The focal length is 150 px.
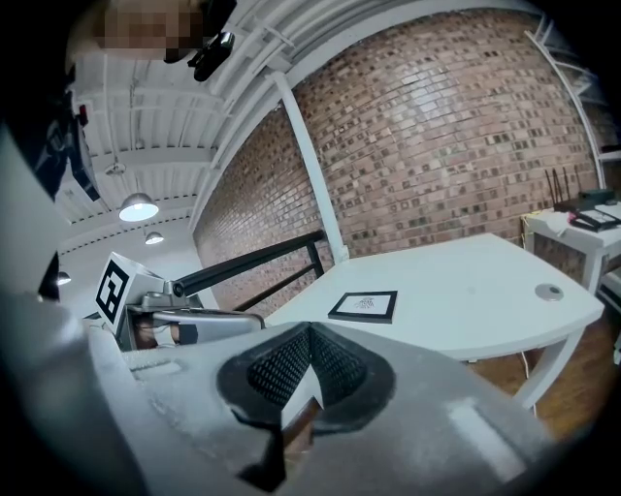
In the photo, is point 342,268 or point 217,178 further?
point 217,178

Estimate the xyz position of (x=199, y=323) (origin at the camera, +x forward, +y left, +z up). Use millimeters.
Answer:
(104, 99, -66)

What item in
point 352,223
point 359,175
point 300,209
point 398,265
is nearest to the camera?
point 398,265

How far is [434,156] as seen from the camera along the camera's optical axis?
0.622m

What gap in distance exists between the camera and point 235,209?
2012 millimetres

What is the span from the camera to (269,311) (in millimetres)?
2171

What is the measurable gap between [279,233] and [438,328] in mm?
1510

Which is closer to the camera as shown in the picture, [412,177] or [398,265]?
[398,265]

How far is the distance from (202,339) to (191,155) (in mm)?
2893

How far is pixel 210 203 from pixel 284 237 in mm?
2267

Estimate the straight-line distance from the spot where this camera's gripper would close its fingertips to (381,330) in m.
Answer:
0.230

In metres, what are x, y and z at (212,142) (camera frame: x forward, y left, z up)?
(1.873, 1.666, 1.808)

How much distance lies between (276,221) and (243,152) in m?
1.079

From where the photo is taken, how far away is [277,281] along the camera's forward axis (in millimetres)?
1818

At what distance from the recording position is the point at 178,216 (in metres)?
3.832

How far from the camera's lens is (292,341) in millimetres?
85

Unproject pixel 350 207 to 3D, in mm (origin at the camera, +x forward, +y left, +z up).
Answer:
(1033, -293, 308)

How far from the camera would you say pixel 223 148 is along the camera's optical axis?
64.84 inches

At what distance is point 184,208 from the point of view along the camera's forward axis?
313.3cm

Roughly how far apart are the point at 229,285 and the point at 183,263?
8.432 ft

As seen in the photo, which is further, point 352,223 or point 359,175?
point 352,223

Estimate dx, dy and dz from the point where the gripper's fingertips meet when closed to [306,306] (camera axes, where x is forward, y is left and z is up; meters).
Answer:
(0.345, 0.008, -0.130)

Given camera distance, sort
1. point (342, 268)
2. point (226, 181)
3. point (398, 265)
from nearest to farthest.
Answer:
point (398, 265) < point (342, 268) < point (226, 181)

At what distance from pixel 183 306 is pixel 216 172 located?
2792 millimetres

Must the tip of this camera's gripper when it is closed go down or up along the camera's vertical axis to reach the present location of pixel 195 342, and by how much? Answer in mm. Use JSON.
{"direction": "down", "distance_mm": 30}

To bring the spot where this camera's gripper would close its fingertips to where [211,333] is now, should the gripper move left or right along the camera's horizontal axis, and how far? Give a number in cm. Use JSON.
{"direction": "left", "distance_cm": 8.4}

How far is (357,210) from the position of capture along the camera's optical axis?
1007 millimetres
